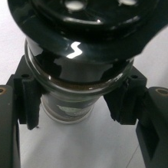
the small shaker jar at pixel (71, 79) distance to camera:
4.8cm
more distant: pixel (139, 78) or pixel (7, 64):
pixel (7, 64)
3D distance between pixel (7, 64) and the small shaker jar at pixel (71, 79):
11.1cm
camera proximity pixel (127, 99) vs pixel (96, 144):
pixel (127, 99)
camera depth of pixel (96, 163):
12.1cm
